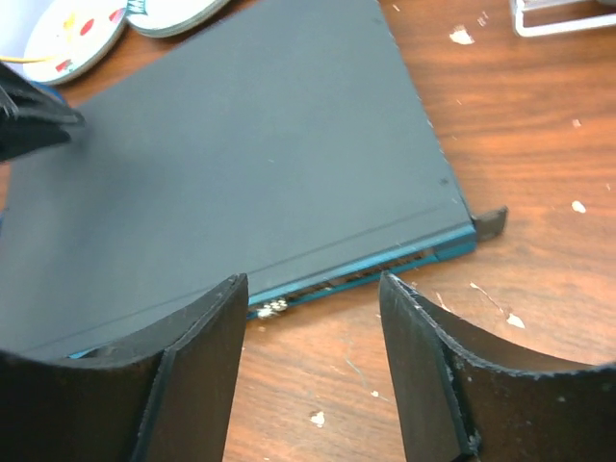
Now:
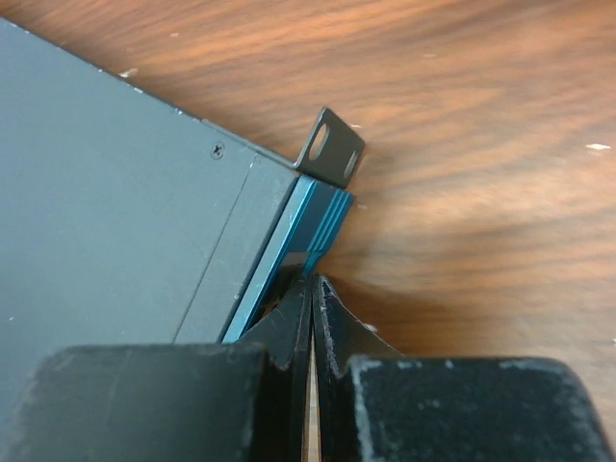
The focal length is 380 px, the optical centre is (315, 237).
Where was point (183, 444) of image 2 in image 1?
on the gripper
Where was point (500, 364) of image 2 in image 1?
on the gripper
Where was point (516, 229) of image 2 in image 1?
[531, 153]
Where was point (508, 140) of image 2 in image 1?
[534, 115]
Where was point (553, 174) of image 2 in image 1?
[553, 132]
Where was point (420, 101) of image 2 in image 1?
[494, 95]
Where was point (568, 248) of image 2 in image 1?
[555, 163]
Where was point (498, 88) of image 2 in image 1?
[533, 94]
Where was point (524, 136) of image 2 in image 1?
[542, 115]
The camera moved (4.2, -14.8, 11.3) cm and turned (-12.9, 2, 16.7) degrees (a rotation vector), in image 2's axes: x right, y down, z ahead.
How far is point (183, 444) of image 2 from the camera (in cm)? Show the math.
Match in image 1: it moves with the camera, so can't triangulate
Depth by eye: about 2.9 cm
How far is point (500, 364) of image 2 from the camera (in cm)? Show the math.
Match in image 1: it moves with the camera, so can't triangulate
Depth by eye: about 3.3 cm
